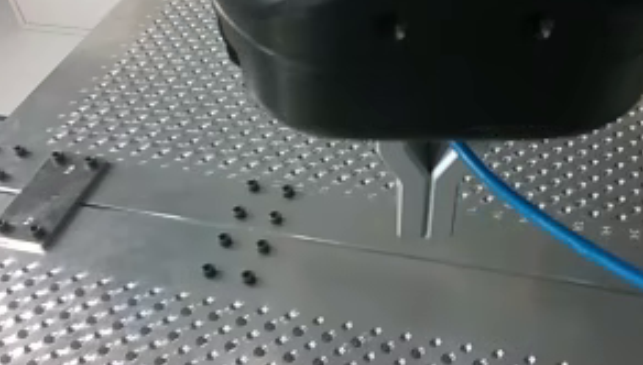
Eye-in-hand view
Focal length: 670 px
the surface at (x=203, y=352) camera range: 43.9cm
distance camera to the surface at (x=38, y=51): 202.2cm
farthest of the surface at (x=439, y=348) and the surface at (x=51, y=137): The surface at (x=51, y=137)
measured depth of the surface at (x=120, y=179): 56.9cm
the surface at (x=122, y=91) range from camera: 66.0cm
